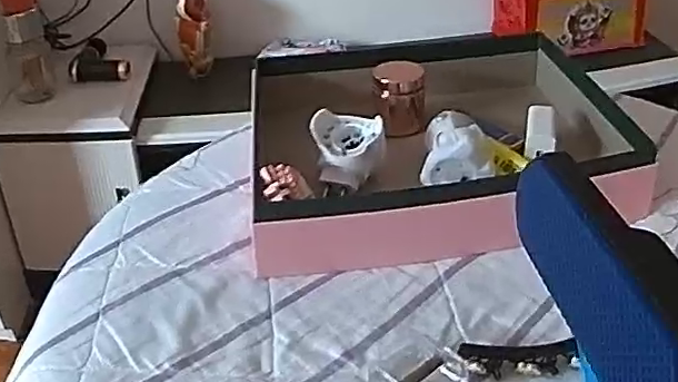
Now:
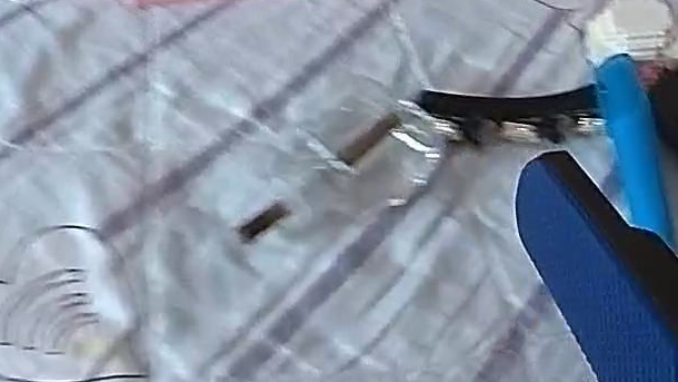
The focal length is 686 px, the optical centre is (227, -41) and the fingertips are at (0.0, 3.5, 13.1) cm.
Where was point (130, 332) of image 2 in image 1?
out of view
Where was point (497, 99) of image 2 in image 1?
[512, 347]
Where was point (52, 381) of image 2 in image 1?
out of view
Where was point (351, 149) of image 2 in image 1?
[410, 378]
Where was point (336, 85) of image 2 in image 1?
[401, 337]
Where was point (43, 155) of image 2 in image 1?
[197, 377]
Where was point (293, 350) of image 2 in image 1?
out of view
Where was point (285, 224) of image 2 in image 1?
out of view
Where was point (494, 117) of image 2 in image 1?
[510, 359]
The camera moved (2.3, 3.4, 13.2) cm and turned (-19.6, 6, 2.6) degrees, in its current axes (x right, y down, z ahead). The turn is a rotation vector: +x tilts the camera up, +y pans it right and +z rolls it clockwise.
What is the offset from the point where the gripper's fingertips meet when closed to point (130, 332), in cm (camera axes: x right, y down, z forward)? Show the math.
Match in image 1: out of view, so can't triangulate
Depth by eye ≈ 18.4 cm
Right of the camera ≈ -2.9 cm
Down from the camera ≈ 11.2 cm
From the fingertips = (right, down, depth) - fingertips = (-2.9, 11.2, 18.4) - (0.0, 3.5, 13.1) = (-2.9, 7.7, 5.3) cm
Is that point where the fingertips would close? no
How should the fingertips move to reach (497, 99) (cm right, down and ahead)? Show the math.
Match in image 1: (512, 347)
Lens distortion: too large to triangulate
Depth by eye ≈ 23.8 cm
Right of the camera ≈ 10.1 cm
Down from the camera ≈ 5.2 cm
From the fingertips = (right, down, depth) - fingertips = (10.1, 5.2, 23.8) - (0.0, 3.5, 13.1) = (10.1, 1.7, 10.7) cm
Is that point where the fingertips would close? no
